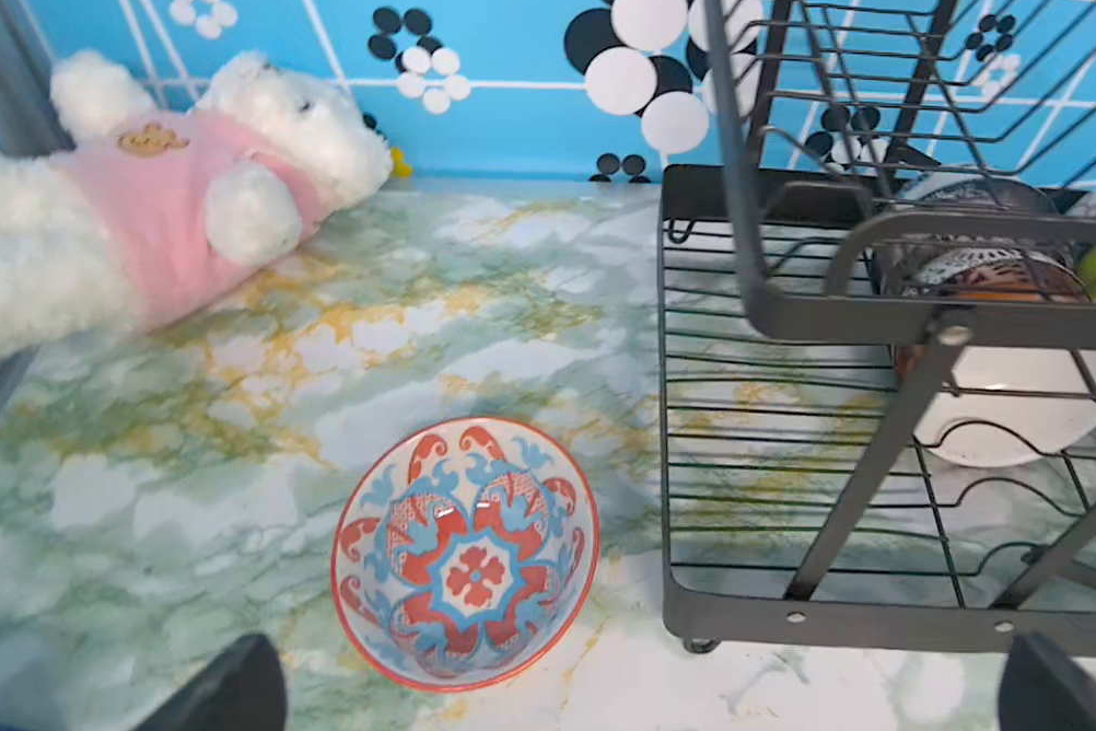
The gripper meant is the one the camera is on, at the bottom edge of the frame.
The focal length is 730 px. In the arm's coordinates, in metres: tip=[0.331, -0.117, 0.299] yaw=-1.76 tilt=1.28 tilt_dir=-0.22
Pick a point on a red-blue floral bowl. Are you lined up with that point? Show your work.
Red-blue floral bowl: pixel (464, 556)
Where the gripper would land if it went straight down: below the picture
Error right in the picture ≈ -0.059 m
Error up in the picture ≈ 0.149 m
Picture right, in the arm's axes = (cos(yaw), sin(yaw)) = (cos(-1.76), sin(-1.76)) = (-0.188, -0.982)
Picture up, in the arm's axes = (-sin(yaw), cos(yaw)) = (0.982, -0.188)
Move = error right × picture right + error up × picture up = -0.059 × (-0.188, -0.982) + 0.149 × (0.982, -0.188) = (0.157, 0.030) m
Target = tip + move = (0.331, -0.117) + (0.157, 0.030) = (0.488, -0.087) m
Length of the move = √(0.157² + 0.030²) = 0.160 m
Lined up (within 0.02 m)? 0.160 ≥ 0.02, so no
